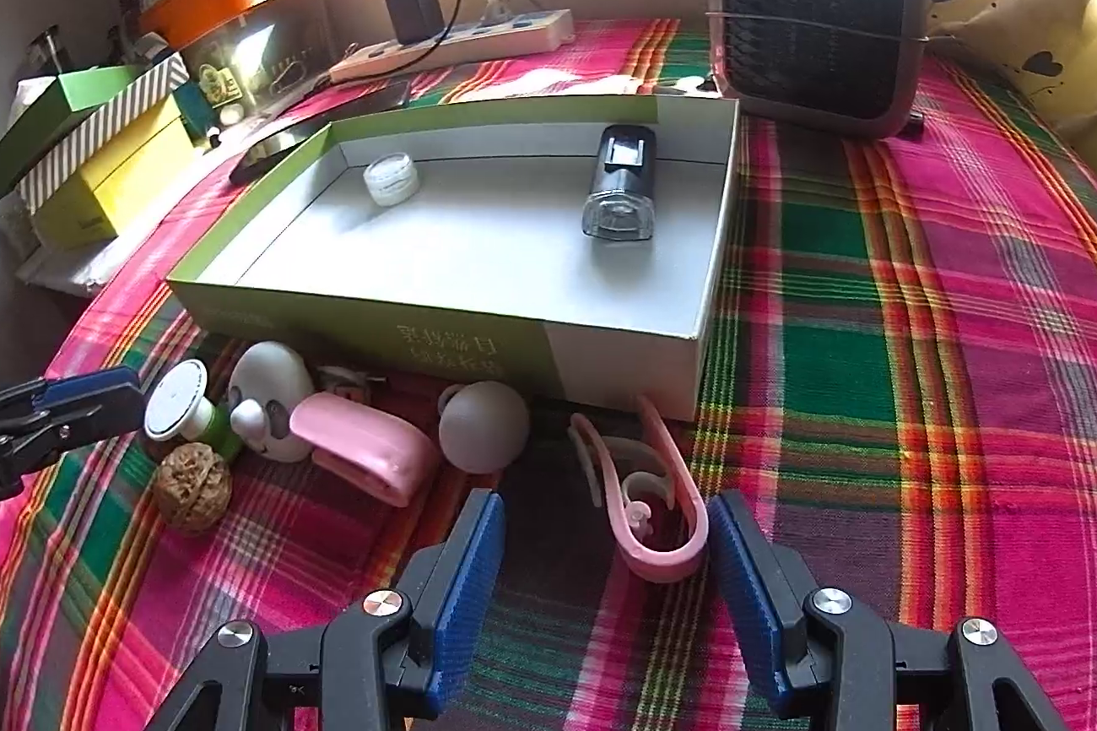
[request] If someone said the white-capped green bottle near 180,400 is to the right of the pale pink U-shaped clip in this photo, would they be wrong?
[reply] yes
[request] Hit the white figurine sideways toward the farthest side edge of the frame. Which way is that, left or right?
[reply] right
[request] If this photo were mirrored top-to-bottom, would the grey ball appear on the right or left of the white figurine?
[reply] right
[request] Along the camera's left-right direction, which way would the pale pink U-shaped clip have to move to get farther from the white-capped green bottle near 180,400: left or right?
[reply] right
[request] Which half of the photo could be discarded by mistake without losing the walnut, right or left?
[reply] right
